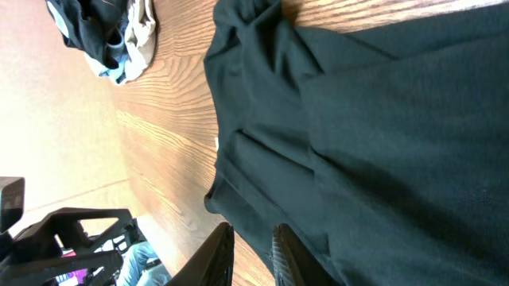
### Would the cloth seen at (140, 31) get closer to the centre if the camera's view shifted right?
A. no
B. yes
A

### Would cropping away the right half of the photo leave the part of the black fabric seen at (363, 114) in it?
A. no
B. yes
A

